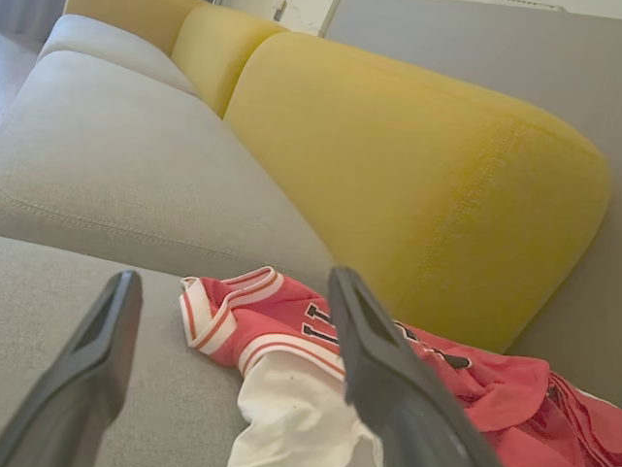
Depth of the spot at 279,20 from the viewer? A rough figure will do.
89 inches.
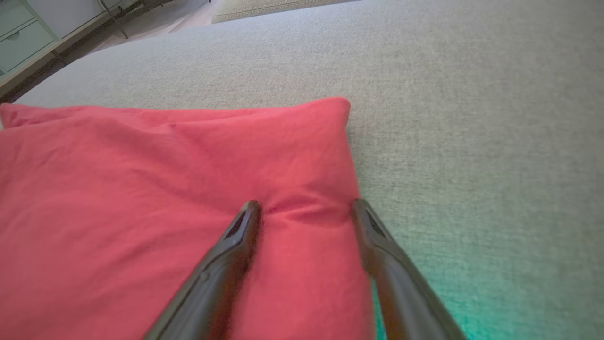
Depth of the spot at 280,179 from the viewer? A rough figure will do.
4 inches.
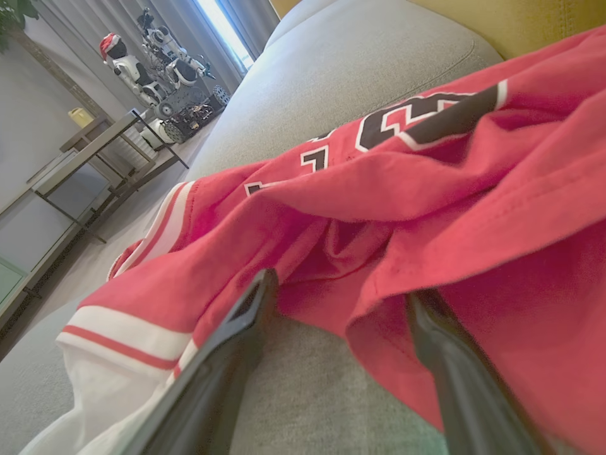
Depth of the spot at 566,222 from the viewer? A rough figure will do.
3 inches.
